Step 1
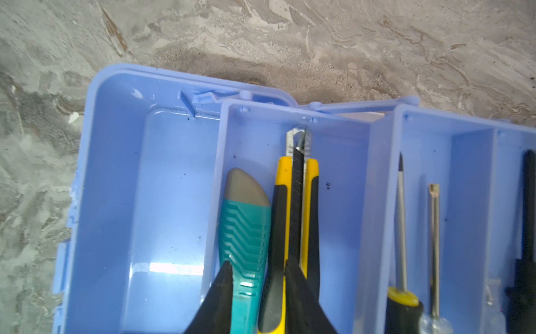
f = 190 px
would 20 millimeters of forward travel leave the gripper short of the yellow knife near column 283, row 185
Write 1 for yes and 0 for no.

1

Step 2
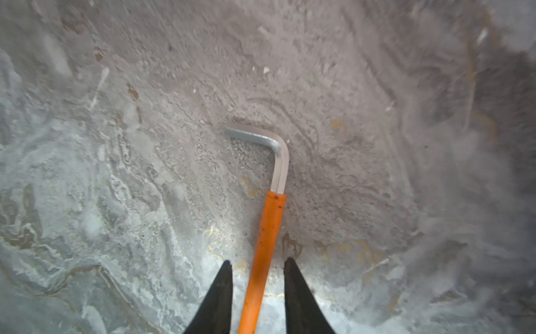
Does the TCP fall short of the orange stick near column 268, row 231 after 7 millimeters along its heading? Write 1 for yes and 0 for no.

1

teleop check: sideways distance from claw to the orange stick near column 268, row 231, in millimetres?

Right: 9 millimeters.

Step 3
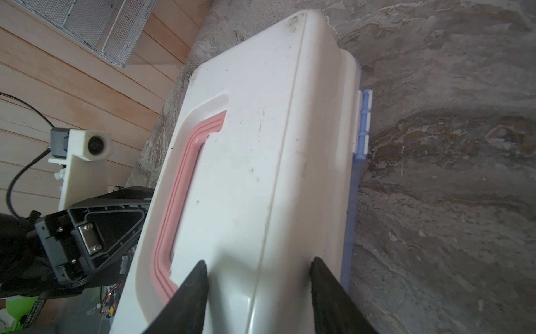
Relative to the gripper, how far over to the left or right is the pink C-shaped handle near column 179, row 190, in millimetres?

Left: 59 millimeters.

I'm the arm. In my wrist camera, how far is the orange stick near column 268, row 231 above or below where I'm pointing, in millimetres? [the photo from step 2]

Up: 8 millimeters.

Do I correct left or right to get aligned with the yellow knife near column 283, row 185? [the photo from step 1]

Right.

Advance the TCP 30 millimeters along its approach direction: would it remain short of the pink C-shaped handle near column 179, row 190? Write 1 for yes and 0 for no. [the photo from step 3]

1

